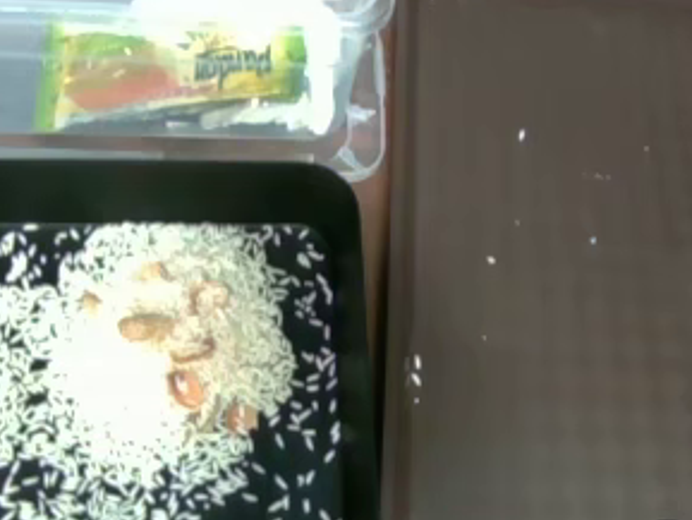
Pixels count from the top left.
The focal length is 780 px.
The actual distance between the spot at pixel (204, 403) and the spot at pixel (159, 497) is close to 42 mm.
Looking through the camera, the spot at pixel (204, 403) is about 333 mm away.
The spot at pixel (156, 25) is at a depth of 340 mm.
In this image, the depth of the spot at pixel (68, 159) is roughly 347 mm.
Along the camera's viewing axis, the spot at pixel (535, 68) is 443 mm out.
